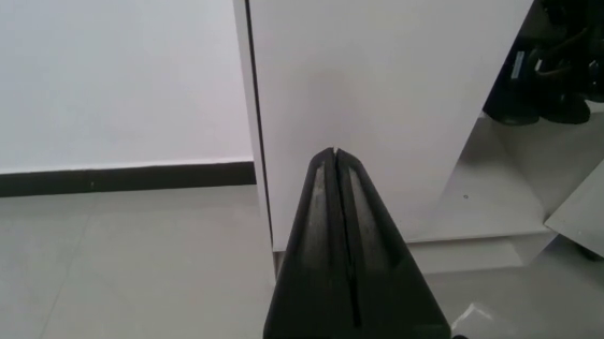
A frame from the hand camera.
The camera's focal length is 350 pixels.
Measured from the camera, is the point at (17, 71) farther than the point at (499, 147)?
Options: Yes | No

No

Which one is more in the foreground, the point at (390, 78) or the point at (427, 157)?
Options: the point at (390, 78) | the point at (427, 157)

the point at (390, 78)

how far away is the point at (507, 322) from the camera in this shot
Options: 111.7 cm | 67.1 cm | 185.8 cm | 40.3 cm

67.1 cm

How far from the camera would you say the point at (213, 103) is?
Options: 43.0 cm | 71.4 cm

71.4 cm

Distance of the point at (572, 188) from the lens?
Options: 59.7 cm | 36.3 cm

59.7 cm

